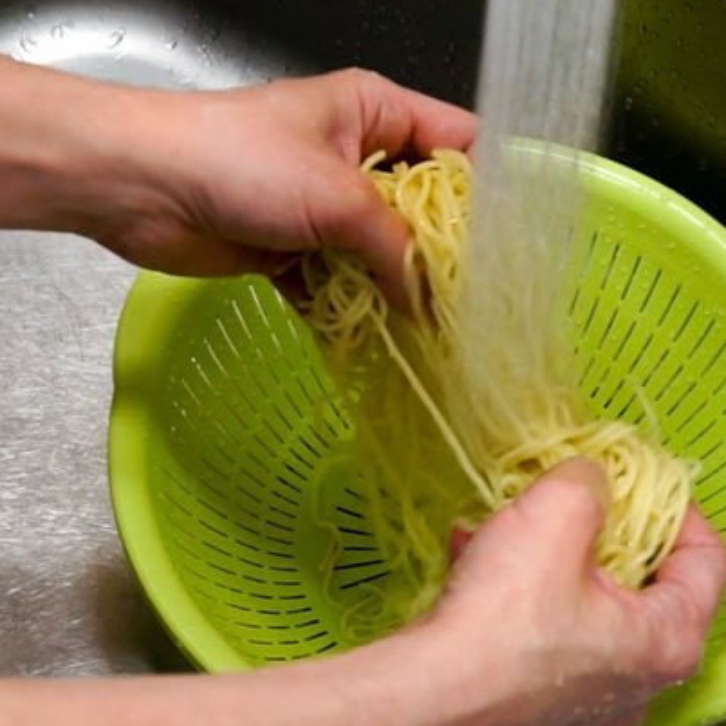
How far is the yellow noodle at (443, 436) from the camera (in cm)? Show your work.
Edges: (461, 152), (616, 582)
True span ≈ 28.3 cm
Span in pixels = √((616 - 461)² + (582 - 152)²) = 457 px
Focal length ≈ 1430 px
Depth = focal length · true span / span in pixels = 1430 · 28.3 / 457 = 88.6 cm
